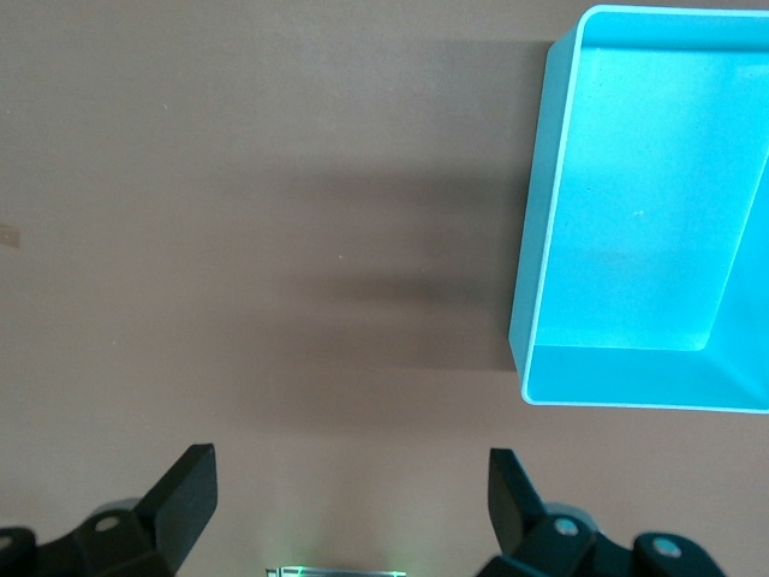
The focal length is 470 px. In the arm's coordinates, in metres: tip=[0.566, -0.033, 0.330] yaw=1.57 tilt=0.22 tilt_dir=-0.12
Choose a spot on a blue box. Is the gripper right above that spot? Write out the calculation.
Blue box: pixel (642, 303)
Where the gripper would land: (381, 242)
Error right in the image ≈ 0.279 m
Error up in the image ≈ -0.068 m
Image right, in the arm's axes = (cos(yaw), sin(yaw)) = (cos(1.57), sin(1.57)) = (0.001, 1.000)
Image up, in the arm's axes = (-sin(yaw), cos(yaw)) = (-1.000, 0.001)
Move = error right × image right + error up × image up = 0.279 × (0.001, 1.000) + (-0.068) × (-1.000, 0.001) = (0.068, 0.279) m
Goal = tip + move = (0.566, -0.033) + (0.068, 0.279) = (0.634, 0.246) m
Length of the move = √(0.068² + 0.279²) = 0.287 m
Lined up (within 0.02 m)? 0.287 ≥ 0.02, so no
